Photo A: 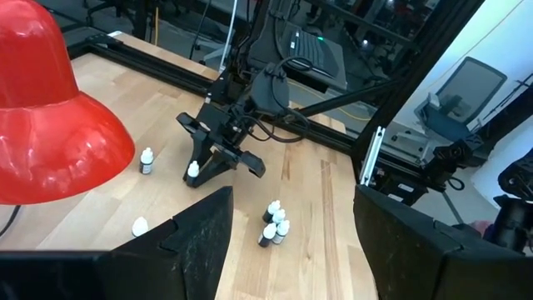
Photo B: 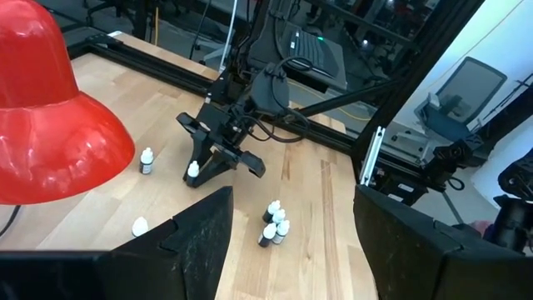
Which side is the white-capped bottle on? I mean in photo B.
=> Left.
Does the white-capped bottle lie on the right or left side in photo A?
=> Left.
